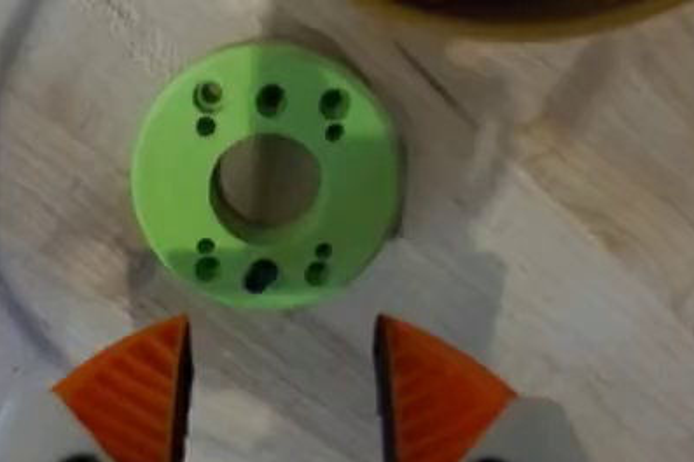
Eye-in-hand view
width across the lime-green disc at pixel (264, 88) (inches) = 3.4
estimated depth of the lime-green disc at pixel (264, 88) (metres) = 0.197
